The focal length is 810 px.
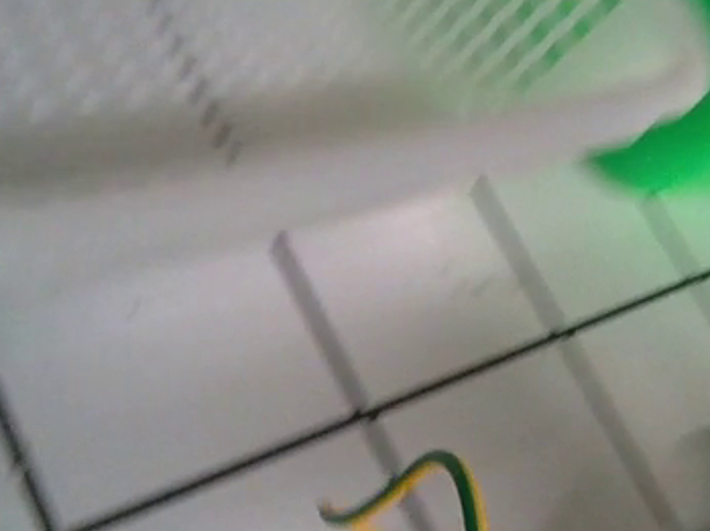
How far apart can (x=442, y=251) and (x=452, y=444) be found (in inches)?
3.14

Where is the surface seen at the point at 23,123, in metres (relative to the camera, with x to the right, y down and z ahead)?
(-0.101, -0.043, 0.265)

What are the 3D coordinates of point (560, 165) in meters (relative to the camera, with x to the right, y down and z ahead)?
(0.096, -0.046, 0.373)

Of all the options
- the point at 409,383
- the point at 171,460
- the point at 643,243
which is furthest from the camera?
the point at 643,243

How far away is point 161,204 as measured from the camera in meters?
0.149

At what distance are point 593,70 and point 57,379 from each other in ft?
0.665

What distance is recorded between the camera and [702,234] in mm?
395

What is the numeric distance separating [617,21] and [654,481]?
173 millimetres

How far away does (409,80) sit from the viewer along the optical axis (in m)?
0.341

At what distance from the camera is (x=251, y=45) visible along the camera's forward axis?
32.1 centimetres

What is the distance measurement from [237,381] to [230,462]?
2.6 cm

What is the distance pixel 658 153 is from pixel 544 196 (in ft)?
0.172

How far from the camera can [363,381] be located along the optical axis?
27.2cm

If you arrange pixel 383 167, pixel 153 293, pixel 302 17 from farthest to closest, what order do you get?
pixel 302 17 → pixel 153 293 → pixel 383 167

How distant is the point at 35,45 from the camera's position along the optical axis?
0.926 feet

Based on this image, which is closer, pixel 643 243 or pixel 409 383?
pixel 409 383

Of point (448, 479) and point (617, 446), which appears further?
point (617, 446)

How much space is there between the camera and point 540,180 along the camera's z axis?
0.361 metres

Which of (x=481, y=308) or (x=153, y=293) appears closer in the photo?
(x=153, y=293)

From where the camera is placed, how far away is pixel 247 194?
0.158 metres

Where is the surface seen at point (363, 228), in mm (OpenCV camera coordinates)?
(4, -13, 305)

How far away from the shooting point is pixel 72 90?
0.279 m
